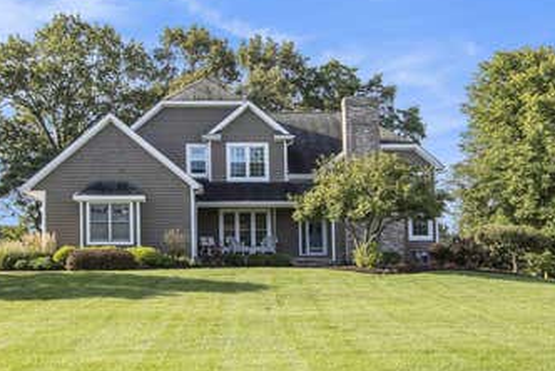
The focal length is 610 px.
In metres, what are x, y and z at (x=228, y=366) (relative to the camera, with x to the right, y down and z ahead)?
(-0.56, 2.03, 6.78)

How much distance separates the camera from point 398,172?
21.5 meters

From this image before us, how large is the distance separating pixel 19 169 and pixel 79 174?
15.9m

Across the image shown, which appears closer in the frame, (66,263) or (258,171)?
(66,263)

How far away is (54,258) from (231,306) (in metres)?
11.3

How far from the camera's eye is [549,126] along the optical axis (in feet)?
96.7

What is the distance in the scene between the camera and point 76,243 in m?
23.9

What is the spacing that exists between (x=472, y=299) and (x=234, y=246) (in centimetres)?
1348

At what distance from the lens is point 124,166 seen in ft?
80.6

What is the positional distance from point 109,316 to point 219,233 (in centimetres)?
1696

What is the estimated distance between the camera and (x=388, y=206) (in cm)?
2079

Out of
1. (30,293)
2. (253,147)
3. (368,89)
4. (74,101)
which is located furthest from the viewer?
(368,89)

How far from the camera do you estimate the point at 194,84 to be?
3010cm

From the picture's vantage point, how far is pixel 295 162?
29.8 m

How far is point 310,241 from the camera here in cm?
2831

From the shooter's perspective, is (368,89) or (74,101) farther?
(368,89)

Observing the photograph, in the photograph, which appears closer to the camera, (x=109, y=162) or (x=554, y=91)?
(x=109, y=162)

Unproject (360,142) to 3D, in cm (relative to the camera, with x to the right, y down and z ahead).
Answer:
(361, -187, 2733)

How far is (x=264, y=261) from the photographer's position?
24327 millimetres

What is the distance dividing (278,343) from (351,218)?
44.8 feet

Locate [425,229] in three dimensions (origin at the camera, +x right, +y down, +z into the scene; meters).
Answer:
(6.96, 2.11, 29.41)

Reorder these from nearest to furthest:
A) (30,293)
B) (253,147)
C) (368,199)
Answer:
1. (30,293)
2. (368,199)
3. (253,147)

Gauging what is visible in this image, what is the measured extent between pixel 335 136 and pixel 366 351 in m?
23.9
